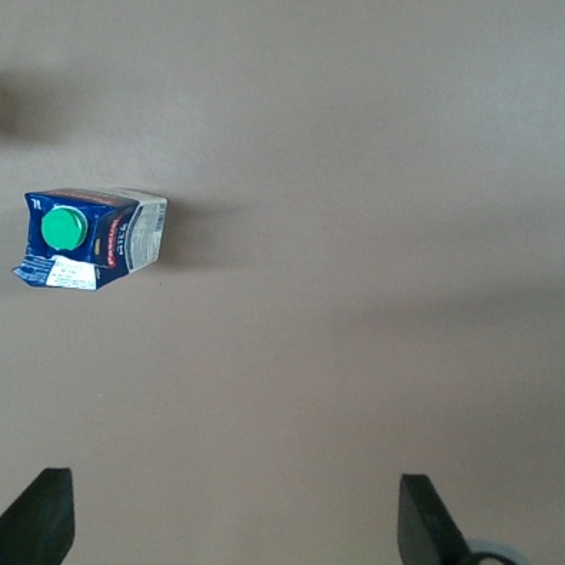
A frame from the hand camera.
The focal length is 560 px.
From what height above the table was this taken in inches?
The camera is at 24.4 in.
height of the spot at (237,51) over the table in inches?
It's 0.0 in up.
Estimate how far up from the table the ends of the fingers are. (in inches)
The tips are 18.5 in up.
